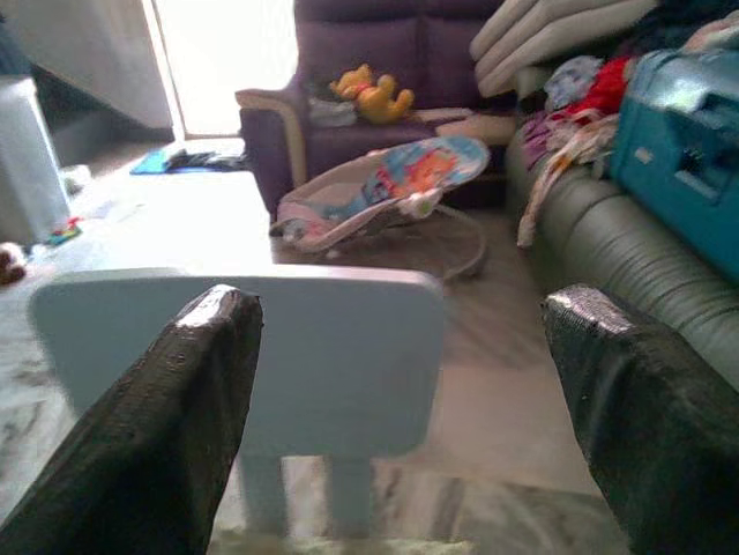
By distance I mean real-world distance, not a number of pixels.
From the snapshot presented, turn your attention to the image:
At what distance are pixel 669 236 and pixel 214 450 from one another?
35.05 inches

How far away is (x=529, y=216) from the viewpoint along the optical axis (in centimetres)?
112.3

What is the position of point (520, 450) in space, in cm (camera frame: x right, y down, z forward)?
(29.5, 34.6, 92.0)

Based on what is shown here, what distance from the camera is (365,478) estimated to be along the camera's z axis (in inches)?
17.57

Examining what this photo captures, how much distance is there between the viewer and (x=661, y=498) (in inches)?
2.61

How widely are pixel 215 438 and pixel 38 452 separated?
3.702ft

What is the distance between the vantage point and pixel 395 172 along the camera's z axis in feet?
4.72

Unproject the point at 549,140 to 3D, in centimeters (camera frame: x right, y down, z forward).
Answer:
(43.7, -32.7, 113.9)

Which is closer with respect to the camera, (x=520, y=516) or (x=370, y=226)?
(x=520, y=516)

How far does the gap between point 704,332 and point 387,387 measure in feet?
1.62

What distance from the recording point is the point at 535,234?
3.722 feet

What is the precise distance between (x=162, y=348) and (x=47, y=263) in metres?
1.75

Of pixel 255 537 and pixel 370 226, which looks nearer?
pixel 255 537

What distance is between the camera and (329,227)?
1.33m

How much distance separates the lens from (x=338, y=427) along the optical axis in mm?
418

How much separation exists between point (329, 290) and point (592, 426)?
0.967ft

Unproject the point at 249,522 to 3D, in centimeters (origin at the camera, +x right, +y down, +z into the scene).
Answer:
(-11.2, 23.0, 43.4)

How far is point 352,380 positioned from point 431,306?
9.4cm

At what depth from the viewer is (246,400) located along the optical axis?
9.4cm

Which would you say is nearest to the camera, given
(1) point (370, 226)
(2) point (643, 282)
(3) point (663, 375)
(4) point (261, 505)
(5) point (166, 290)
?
(3) point (663, 375)

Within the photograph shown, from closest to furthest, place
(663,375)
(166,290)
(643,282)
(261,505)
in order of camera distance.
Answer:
(663,375) → (166,290) → (261,505) → (643,282)

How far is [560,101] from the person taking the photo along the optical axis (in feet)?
3.93

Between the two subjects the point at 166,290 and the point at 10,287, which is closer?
the point at 166,290
